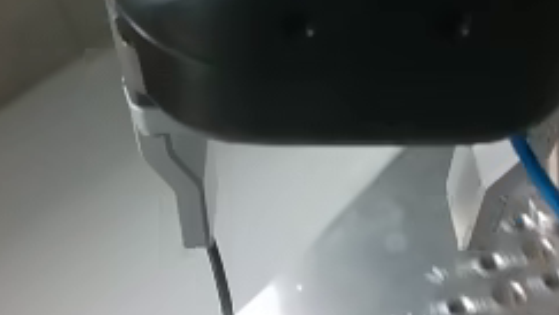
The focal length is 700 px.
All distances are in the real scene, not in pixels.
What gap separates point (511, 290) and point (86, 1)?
249.7 centimetres

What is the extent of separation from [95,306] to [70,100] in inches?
41.23

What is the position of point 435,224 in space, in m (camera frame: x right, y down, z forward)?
(0.053, 0.023, 0.234)

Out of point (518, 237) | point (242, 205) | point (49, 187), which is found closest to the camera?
point (518, 237)

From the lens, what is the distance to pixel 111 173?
174.2cm

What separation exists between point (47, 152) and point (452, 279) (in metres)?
1.874

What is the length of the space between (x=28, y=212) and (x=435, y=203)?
160.5 centimetres

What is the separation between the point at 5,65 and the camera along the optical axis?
7.617 feet

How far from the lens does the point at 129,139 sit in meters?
1.861

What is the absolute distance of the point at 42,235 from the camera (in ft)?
5.229

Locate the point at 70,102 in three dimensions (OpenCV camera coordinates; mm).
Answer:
(-651, -171, 2199)

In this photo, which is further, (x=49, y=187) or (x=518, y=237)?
(x=49, y=187)

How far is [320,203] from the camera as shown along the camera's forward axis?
4.548ft

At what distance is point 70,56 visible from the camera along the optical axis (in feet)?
8.193

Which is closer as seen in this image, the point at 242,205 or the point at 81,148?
the point at 242,205

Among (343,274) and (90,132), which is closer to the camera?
(343,274)

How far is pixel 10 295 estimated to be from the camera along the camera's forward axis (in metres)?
1.435

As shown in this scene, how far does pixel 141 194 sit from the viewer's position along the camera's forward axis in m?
1.615

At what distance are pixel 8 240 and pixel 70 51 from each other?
3.432ft

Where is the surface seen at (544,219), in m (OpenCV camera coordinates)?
(0.084, 0.020, 0.221)

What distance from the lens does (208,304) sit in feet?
4.038

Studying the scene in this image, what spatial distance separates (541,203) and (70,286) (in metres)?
1.303

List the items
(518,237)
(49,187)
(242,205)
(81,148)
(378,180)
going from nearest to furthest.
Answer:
(518,237)
(378,180)
(242,205)
(49,187)
(81,148)
